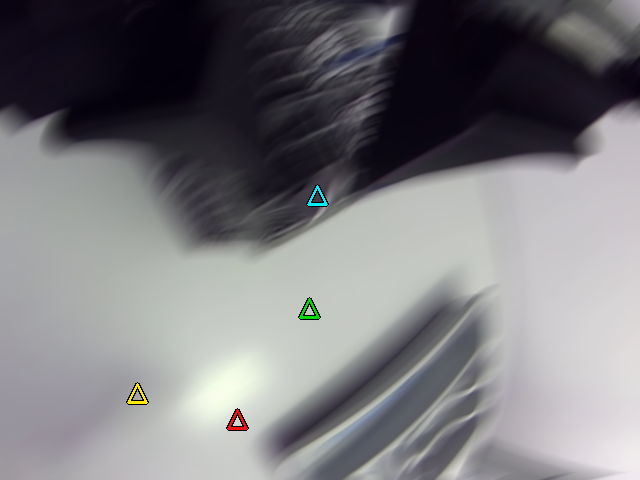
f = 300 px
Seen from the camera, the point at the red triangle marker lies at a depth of 23 centimeters.
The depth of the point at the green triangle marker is 28 centimeters.
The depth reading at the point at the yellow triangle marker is 18 centimeters.
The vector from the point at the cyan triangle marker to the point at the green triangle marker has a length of 18 centimeters.
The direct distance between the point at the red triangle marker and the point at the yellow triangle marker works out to 9 centimeters.
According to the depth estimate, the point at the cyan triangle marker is 12 centimeters from the camera.
